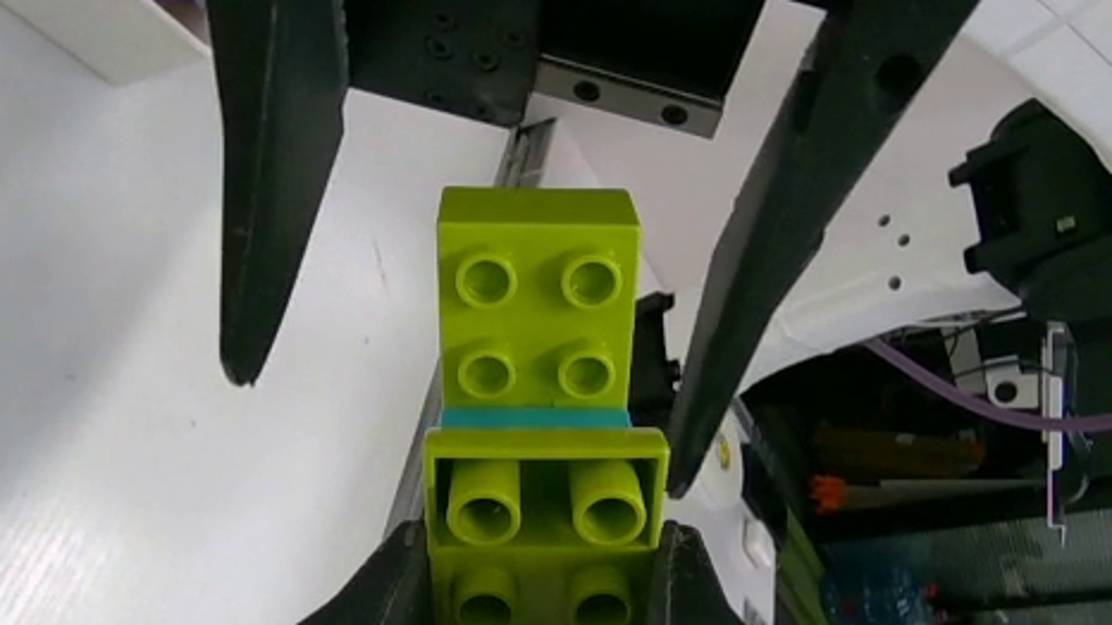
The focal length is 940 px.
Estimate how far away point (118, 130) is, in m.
0.420
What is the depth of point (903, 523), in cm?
424.2
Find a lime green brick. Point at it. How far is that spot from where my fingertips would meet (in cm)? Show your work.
Where the fingertips would meet: at (510, 555), depth ≈ 14.9 cm
Lime green brick: at (535, 263), depth ≈ 12.9 cm
Ahead = object depth - fingertip depth = 12.9 - 14.9 = -2.0 cm
Right of the fingertips ≈ 0.4 cm
Down from the fingertips ≈ -4.2 cm
Distance = √(ahead² + right² + down²) = √((-2.0)² + 0.4² + (-4.2)²) = 4.7 cm
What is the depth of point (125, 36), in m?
0.389
